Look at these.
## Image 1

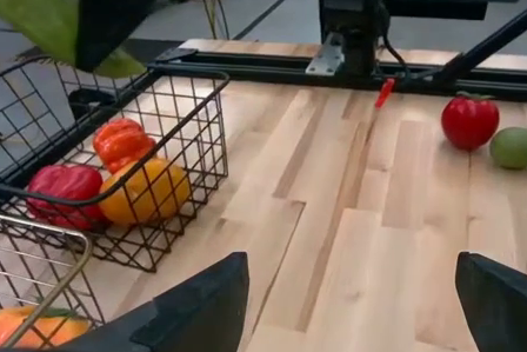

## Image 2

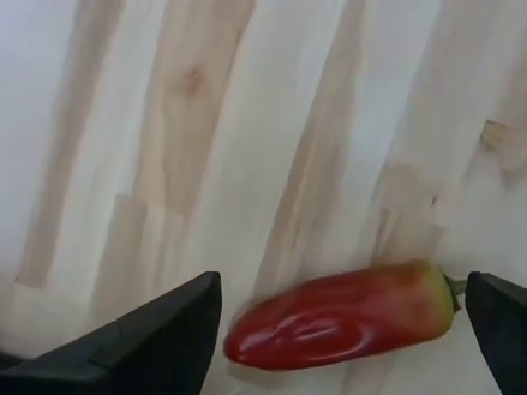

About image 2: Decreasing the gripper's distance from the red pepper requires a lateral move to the right.
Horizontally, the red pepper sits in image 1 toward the left.
